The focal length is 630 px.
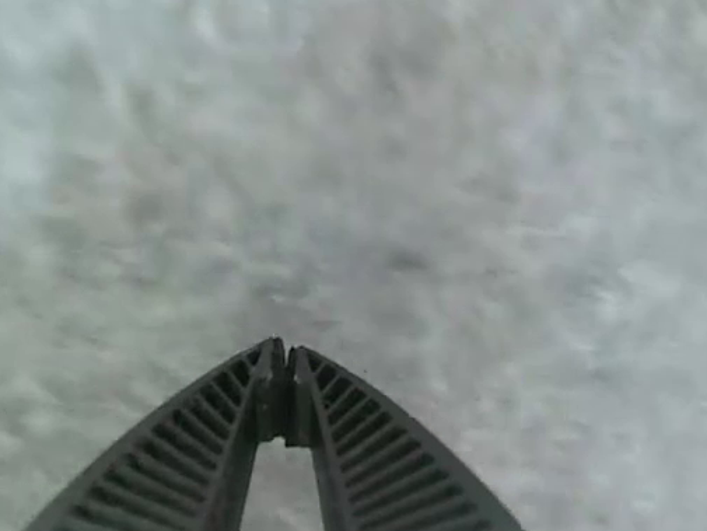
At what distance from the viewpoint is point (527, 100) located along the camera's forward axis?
185 millimetres

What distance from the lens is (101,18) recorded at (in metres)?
0.154

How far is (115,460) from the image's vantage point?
90 mm

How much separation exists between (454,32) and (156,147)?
8.9 cm

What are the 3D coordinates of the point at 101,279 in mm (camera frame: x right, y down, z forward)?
(-59, 3, 145)

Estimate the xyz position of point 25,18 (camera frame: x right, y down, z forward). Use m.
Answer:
(-0.080, -0.060, 0.149)

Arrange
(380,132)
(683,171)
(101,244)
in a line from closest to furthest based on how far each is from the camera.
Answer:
(101,244)
(380,132)
(683,171)

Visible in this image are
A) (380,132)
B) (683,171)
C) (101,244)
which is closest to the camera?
(101,244)

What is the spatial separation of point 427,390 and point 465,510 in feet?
0.247

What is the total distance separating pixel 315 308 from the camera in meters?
0.159

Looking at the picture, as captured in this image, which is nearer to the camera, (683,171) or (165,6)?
(165,6)

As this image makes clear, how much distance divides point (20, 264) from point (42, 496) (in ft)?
0.169

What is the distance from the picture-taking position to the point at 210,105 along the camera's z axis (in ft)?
0.519

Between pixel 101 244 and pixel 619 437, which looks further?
pixel 619 437

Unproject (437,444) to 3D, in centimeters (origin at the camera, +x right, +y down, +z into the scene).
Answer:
(1.3, 2.7, 9.8)

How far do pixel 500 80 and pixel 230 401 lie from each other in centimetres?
12.3

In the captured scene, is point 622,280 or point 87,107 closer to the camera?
point 87,107

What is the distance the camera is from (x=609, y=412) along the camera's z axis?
17.7 centimetres

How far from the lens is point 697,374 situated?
0.187 m

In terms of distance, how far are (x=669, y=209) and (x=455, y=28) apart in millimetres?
82

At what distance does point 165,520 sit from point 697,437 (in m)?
0.156

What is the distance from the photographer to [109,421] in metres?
0.142

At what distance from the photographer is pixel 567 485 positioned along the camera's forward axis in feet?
0.559
